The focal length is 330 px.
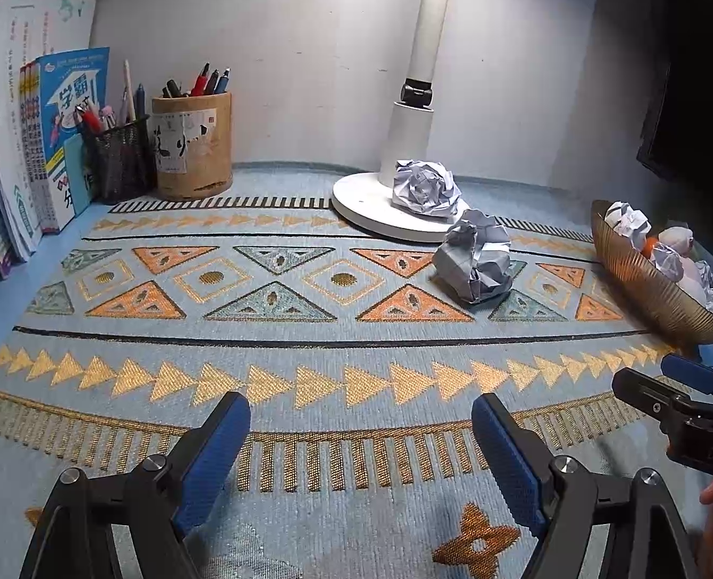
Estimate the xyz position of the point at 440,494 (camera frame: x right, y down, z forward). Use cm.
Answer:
(3.9, 9.4, 12.6)

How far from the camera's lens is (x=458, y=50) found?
1.083 feet

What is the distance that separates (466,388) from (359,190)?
24.5cm

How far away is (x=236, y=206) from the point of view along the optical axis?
12.89 inches

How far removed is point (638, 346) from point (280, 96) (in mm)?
489

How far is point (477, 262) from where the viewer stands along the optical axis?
9.06 inches

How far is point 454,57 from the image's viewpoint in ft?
1.104

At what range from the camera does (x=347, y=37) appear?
1.031ft

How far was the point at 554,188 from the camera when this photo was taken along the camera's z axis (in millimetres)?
463

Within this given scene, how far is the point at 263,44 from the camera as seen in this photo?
1.007 ft

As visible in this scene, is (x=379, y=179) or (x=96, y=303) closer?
(x=96, y=303)

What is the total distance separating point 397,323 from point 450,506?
122 mm

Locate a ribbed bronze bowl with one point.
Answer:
(644, 287)

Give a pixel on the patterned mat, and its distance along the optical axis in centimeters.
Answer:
(276,356), 18.1 centimeters

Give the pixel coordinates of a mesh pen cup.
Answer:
[118,160]

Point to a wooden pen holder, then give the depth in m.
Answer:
[193, 145], 0.294 m

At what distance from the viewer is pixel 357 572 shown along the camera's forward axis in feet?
0.311

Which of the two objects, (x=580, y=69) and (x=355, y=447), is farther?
(x=580, y=69)

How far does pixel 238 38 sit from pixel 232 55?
0.079 ft

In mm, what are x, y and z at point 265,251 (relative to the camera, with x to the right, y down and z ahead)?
(-75, -32, 264)

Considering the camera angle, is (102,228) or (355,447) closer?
(355,447)
